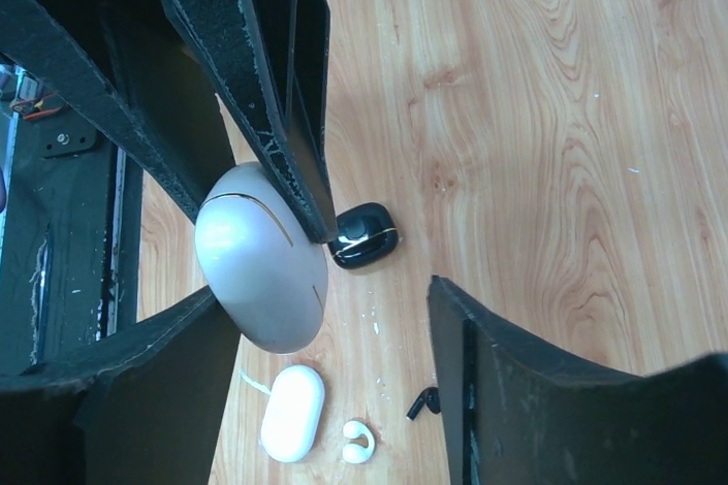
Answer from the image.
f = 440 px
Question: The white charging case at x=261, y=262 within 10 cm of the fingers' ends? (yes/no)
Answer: yes

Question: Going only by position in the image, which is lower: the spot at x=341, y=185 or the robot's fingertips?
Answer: the robot's fingertips

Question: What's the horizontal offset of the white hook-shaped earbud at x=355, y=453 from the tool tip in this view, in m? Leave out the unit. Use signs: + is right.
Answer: 0.010

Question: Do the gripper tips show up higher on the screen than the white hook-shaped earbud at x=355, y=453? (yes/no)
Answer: yes

